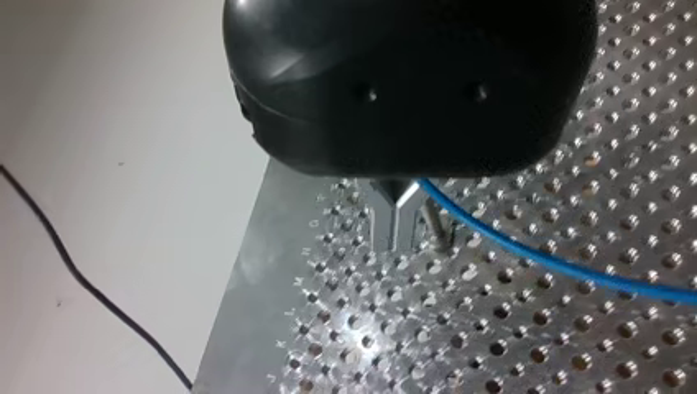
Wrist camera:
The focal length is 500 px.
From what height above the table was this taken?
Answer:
27.5 cm.
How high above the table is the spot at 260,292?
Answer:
0.0 cm.
